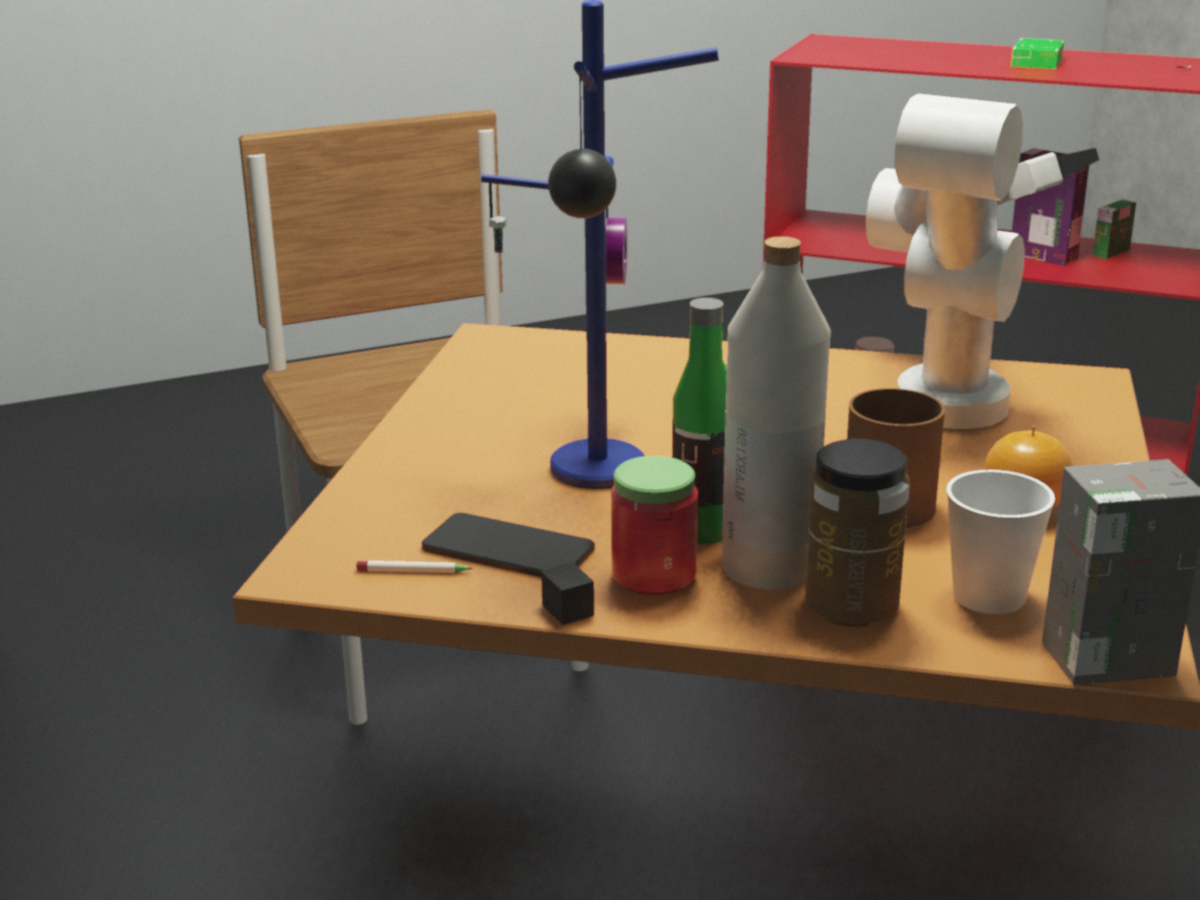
(1) If you measured straight from point column 188, row 206 to the bolt at pixel column 498, row 232 with a ruler, what would you get? In feet, please.
Solution: 7.6
(2) i need the depth for point column 188, row 206
In feet, please.
Solution: 12.0
(3) Point column 1088, row 593 and point column 1013, row 120: which one is nearer to the camera?
Solution: point column 1088, row 593
